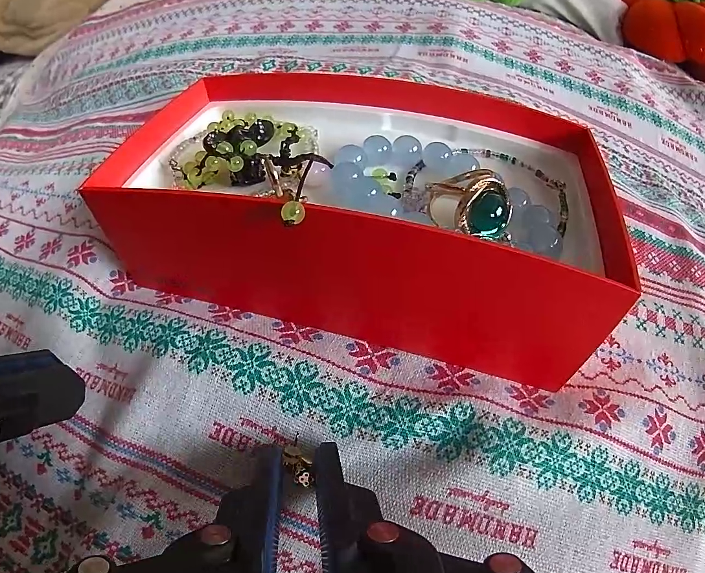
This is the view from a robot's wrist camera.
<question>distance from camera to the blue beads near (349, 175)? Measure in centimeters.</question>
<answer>13.6 centimeters</answer>
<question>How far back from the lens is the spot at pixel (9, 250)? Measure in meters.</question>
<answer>0.166 meters</answer>
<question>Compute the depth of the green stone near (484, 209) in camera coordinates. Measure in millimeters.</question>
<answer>118 millimeters</answer>
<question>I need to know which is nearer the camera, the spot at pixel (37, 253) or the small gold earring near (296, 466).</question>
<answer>the small gold earring near (296, 466)</answer>
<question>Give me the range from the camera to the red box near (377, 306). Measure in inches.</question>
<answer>4.9 inches</answer>
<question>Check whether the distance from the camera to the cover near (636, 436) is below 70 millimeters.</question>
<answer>nope</answer>
